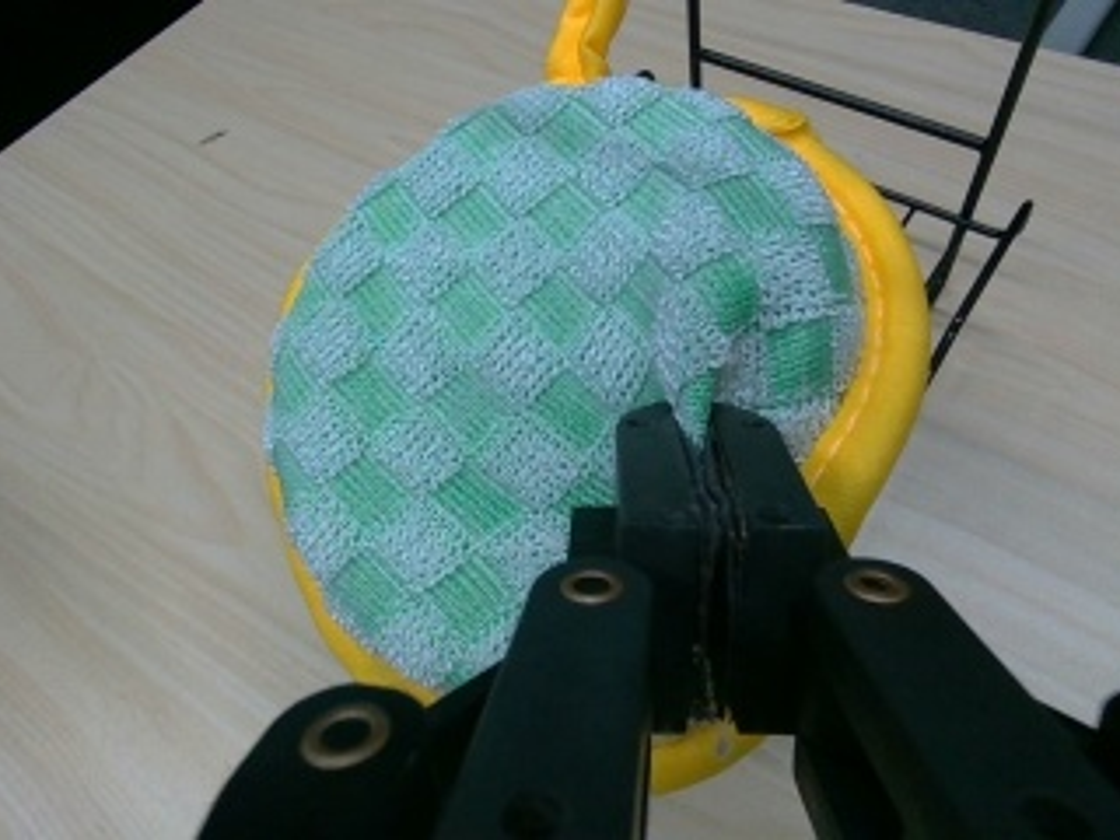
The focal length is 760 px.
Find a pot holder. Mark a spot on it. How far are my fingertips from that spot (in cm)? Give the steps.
Where the fingertips would meet: at (681, 463), depth ≈ 11.2 cm
Pot holder: at (547, 351), depth ≈ 11.6 cm
Forward = object depth - fingertip depth = 11.6 - 11.2 = 0.4 cm
Right of the fingertips ≈ -2.0 cm
Down from the fingertips ≈ -1.7 cm
Distance = √(forward² + right² + down²) = √(0.4² + (-2.0)² + (-1.7)²) = 2.7 cm
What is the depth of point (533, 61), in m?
0.386
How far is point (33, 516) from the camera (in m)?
0.289
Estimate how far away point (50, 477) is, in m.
0.297
